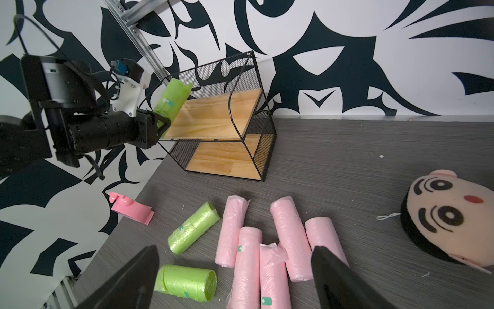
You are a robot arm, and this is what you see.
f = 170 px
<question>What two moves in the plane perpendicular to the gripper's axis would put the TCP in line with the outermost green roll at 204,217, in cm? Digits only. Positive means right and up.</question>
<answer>[-8.4, -23.0]</answer>
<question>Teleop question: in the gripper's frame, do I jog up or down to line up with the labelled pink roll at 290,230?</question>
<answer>down</answer>
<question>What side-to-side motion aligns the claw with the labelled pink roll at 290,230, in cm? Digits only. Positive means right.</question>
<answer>+10.0</answer>
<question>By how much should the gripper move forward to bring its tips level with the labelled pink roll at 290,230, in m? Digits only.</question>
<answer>0.177</answer>
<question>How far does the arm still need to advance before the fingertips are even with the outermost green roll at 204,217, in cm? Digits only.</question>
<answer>25.8</answer>
